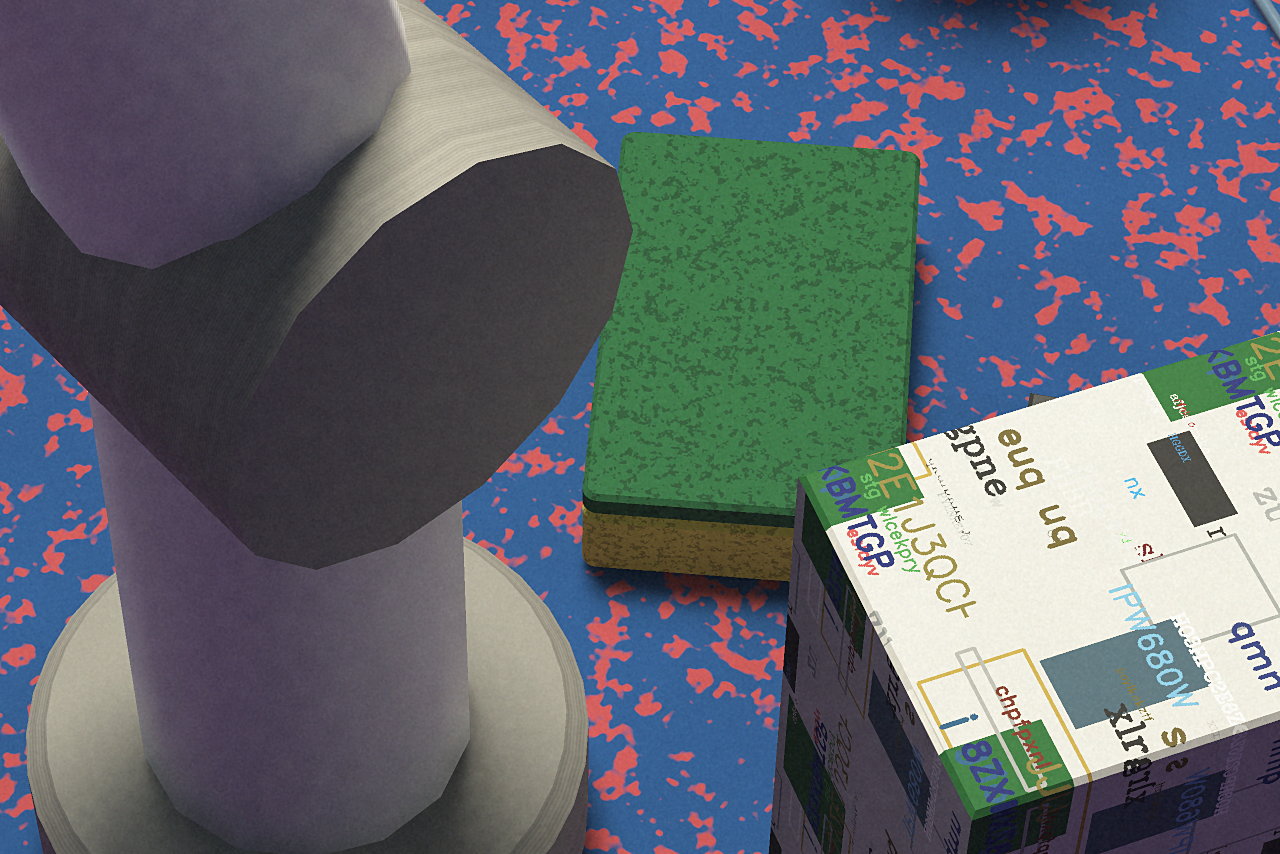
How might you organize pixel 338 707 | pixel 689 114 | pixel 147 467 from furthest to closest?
pixel 689 114 → pixel 338 707 → pixel 147 467

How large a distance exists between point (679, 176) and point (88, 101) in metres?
0.293

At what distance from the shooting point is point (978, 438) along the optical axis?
0.545 m

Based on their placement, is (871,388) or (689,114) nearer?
(871,388)

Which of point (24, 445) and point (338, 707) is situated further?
point (24, 445)

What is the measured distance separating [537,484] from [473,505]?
0.045 ft

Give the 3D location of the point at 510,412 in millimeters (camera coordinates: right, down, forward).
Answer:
(-20, -2, 611)

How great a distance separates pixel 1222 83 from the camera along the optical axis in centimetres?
86.0

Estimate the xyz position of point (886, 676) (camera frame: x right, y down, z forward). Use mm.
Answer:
(33, 33, 528)

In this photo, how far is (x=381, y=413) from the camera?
584 mm

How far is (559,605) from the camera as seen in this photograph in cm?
77.5

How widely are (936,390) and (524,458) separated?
0.279 feet

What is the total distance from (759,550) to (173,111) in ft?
0.861

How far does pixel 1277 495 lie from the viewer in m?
0.540

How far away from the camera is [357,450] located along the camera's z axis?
586 millimetres

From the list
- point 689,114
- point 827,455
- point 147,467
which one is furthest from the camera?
point 689,114

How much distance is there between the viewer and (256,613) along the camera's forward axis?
64.1 centimetres

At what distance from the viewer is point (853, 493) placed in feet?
1.768

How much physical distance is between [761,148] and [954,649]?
0.304m

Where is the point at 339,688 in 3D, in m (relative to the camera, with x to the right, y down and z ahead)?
(-0.050, 0.043, 0.661)

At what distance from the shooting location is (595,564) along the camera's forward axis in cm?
77.8

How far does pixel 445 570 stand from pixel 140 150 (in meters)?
0.142
